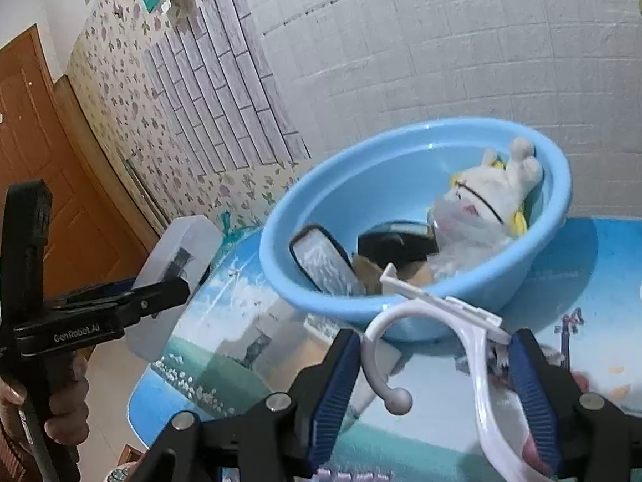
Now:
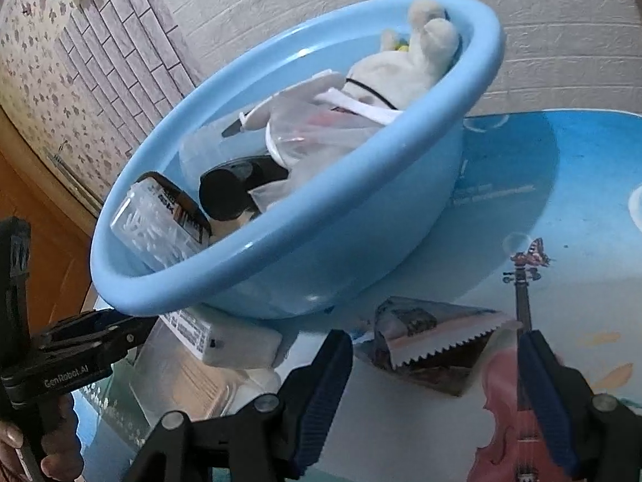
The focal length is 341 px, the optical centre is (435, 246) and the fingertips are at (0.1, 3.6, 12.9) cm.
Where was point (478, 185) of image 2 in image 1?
[543, 270]
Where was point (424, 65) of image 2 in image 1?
[516, 186]
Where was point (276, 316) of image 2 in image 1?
[400, 339]
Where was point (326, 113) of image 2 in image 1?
[461, 211]
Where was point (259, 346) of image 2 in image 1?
[385, 358]
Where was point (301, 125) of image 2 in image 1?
[448, 218]
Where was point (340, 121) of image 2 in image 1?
[470, 220]
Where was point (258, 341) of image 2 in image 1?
[385, 354]
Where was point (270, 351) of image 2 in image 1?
[392, 363]
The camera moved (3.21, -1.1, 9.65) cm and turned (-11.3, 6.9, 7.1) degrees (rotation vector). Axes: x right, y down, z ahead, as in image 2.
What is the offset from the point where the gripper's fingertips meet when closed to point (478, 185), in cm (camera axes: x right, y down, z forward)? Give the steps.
Match in image 1: (543, 270)
Lens distortion: too large to triangulate
Depth by eye: about 19.9 cm
Right of the camera = (x - centre x) * depth / focal length = (478 - 435) * 19.9 / 341 = 2.5 cm
Down from the camera = (y - centre y) * depth / focal length = (185 - 246) * 19.9 / 341 = -3.6 cm
Offset = (right, down, depth) - fingertips = (2.5, -3.6, 19.9) - (0.1, 3.6, 12.9) = (2.4, -7.2, 7.0) cm
Would closing now pinch that exact spot? no
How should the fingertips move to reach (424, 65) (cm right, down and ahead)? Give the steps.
Match in image 1: (516, 186)
Lens distortion: too large to triangulate
Depth by eye: about 16.5 cm
Right of the camera: about -0.6 cm
Down from the camera: about -9.7 cm
Offset = (right, down, depth) - fingertips = (-0.6, -9.7, 16.5) - (0.1, 3.6, 12.9) = (-0.7, -13.3, 3.6) cm
Would closing now pinch that exact spot? no
